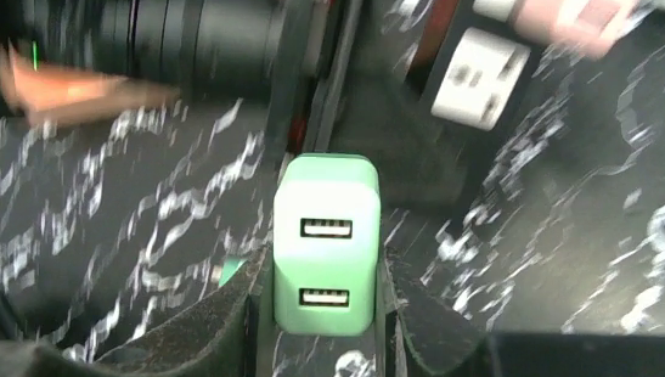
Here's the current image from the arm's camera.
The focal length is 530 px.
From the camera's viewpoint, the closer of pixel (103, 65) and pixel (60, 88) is pixel (103, 65).
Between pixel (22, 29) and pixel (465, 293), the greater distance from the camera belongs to pixel (465, 293).
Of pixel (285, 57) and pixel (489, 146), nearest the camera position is pixel (285, 57).
